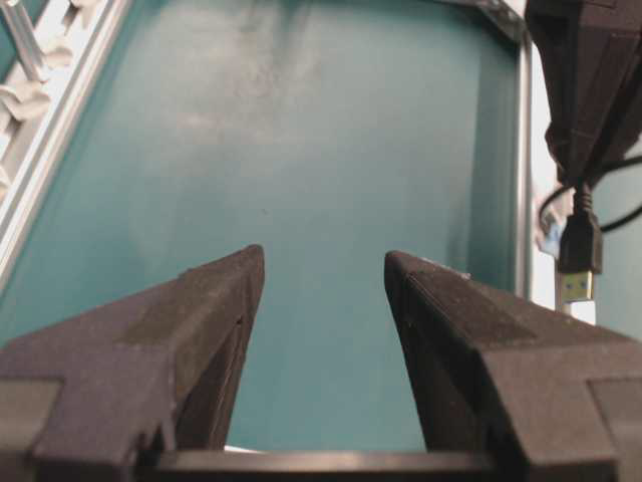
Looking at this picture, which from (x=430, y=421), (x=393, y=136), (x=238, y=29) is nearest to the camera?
(x=430, y=421)

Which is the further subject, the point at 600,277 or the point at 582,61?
the point at 600,277

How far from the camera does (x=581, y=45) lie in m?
0.237

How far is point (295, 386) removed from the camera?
289mm

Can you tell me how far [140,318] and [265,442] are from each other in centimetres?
20.3

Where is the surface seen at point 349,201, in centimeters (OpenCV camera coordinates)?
(2.1, -1.9, 33.8)

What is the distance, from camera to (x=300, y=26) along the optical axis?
0.396 metres

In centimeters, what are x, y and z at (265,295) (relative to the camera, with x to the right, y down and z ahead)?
(-2.2, 2.8, 30.9)

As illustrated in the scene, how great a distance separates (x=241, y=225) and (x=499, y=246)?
134mm

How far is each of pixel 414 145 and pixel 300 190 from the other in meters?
0.072

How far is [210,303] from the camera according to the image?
99 mm

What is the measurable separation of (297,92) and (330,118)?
0.026 meters

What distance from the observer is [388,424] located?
283 millimetres

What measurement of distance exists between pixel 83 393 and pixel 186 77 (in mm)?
324

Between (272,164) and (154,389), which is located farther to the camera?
(272,164)

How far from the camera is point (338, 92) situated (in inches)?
14.67

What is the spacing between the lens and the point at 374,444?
0.279 metres

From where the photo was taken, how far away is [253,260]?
0.450ft

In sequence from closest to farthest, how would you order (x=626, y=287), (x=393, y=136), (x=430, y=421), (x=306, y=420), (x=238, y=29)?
1. (x=430, y=421)
2. (x=306, y=420)
3. (x=626, y=287)
4. (x=393, y=136)
5. (x=238, y=29)

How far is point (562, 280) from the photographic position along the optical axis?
0.878 feet

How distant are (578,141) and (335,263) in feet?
0.413

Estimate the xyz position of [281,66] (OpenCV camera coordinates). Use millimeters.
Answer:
(-17, -101, 379)

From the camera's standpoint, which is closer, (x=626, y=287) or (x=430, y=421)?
(x=430, y=421)
